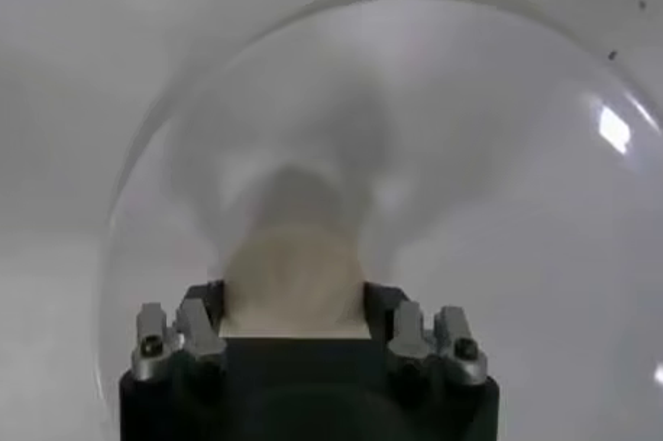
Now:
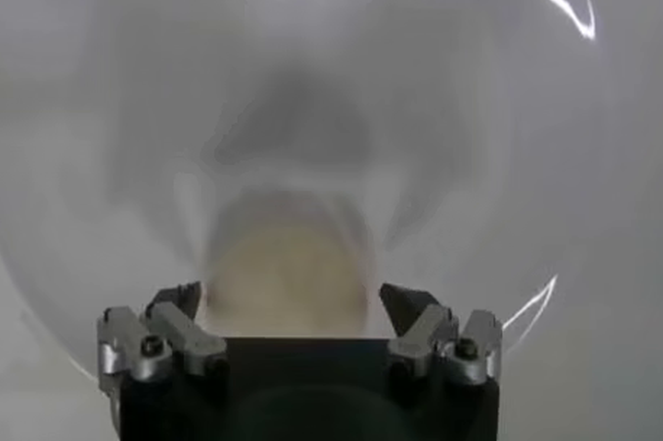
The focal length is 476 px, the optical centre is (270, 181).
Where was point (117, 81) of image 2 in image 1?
[236, 236]
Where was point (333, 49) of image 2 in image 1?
[440, 243]
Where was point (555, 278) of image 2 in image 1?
out of view
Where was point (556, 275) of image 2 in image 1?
out of view
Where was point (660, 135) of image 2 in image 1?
out of view
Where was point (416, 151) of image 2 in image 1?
[497, 351]
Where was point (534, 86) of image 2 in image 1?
[629, 314]
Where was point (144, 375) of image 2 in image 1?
on the gripper
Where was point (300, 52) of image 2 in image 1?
[409, 240]
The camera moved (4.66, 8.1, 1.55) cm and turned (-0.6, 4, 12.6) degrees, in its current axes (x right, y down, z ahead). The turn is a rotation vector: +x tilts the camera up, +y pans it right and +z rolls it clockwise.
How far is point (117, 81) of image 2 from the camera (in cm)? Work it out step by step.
Match in image 1: (236, 236)
Lens distortion: small
Corrected for the turn = (236, 236) rotated by (0.6, -4, -12.6) degrees = (215, 241)
Disparity in y = 241 − 81 = 160 px
Pixels from centre = 241 − 181 = 60 px
Depth = (focal length × move down − pixels from centre × move ahead) ÷ disparity = (476 × 8.1 − 60 × 1.55) ÷ 160 = (3855.6 − 93) ÷ 160 = 3762.6 ÷ 160 = 23.5 cm
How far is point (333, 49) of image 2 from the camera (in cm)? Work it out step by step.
Match in image 1: (440, 243)
Lens distortion: small
Corrected for the turn = (440, 243) rotated by (0.6, -4, -12.6) degrees = (412, 203)
Disparity in y = 203 − 49 = 154 px
Pixels from centre = 203 − 181 = 22 px
Depth = (focal length × move down − pixels from centre × move ahead) ÷ disparity = (476 × 8.1 − 22 × 1.55) ÷ 154 = (3855.6 − 34.1) ÷ 154 = 3821.5 ÷ 154 = 24.8 cm
